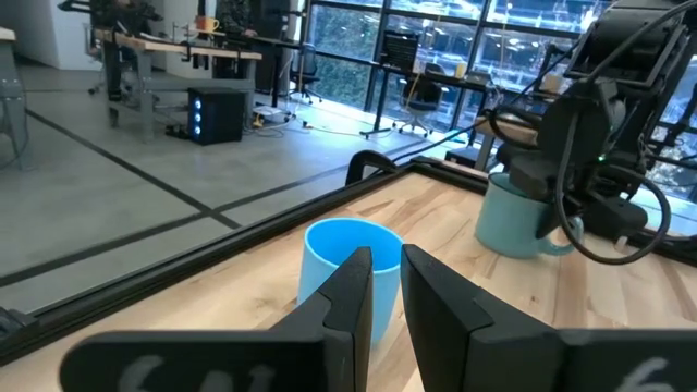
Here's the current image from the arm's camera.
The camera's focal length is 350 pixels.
Is the blue mug at (512, 212) found on the right side of the jaws from the camera's view? yes
How far left/right must the TCP travel to sit in line with the cup at (338, 234)? 2.4 centimeters to the left.
How far must the end effector move forward until its tips are level with the cup at (338, 234)? 19.9 centimeters ahead.
What forward advance puts the fingertips level with the blue mug at (512, 212)? 35.8 centimeters in the pointing direction.
